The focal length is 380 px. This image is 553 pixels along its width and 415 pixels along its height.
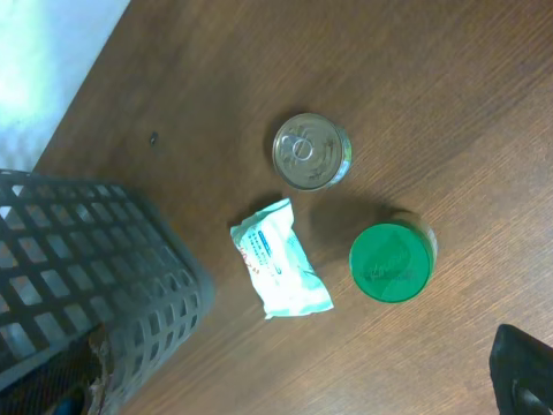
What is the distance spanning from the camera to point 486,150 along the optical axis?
1.061 feet

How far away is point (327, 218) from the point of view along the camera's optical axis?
39.9cm

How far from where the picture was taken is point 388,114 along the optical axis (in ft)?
1.178

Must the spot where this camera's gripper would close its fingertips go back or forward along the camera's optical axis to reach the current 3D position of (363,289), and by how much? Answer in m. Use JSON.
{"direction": "forward", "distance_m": 0.209}

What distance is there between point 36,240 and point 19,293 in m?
0.060

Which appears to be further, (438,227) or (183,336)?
(183,336)

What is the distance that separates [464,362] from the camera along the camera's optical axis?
351 mm

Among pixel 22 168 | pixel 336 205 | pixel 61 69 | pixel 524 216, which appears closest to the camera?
pixel 524 216

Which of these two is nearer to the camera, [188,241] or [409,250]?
[409,250]

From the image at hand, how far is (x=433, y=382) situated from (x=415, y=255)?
0.170 metres

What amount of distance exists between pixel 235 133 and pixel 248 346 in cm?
25.8

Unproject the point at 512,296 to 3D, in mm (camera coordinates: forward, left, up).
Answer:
(326, -216, -82)

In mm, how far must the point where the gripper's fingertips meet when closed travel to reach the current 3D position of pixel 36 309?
274

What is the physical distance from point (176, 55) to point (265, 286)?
0.299 metres

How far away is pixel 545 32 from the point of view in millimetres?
294

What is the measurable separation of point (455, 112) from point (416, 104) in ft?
0.120

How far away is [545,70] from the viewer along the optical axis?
0.297 meters

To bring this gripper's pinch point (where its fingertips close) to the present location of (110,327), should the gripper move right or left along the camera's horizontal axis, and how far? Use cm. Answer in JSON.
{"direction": "left", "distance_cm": 14.7}

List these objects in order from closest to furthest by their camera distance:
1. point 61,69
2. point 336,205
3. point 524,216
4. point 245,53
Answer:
1. point 524,216
2. point 336,205
3. point 245,53
4. point 61,69

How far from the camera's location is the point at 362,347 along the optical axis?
0.396m

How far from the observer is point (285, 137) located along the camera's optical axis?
0.376 meters

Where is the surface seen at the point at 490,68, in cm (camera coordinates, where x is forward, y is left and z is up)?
(31.6, -19.0, 12.3)

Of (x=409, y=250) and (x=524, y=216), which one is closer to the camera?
(x=409, y=250)

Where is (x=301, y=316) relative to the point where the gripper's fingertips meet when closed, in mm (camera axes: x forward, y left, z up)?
(331, -22, -90)

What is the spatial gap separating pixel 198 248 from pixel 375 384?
0.261m

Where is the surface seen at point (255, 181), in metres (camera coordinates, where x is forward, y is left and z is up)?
(0.434, 0.024, 0.030)

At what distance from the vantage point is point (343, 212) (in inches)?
15.36
